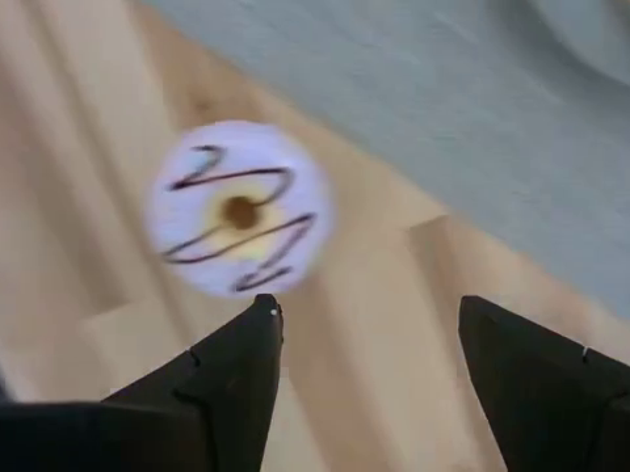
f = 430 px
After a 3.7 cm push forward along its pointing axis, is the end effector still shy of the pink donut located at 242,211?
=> yes
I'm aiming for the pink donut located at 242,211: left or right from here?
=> left
